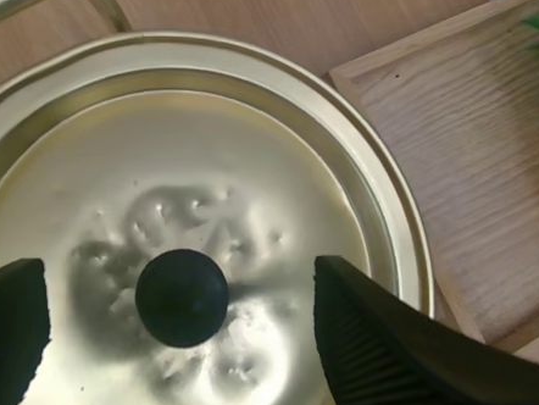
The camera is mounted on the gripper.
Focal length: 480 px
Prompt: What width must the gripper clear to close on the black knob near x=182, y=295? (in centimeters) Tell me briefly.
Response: 2.5 centimetres or so.

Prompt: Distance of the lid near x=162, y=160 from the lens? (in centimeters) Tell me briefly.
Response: Around 15.5 centimetres.

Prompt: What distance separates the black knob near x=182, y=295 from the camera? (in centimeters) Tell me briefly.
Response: About 12.3 centimetres from the camera.

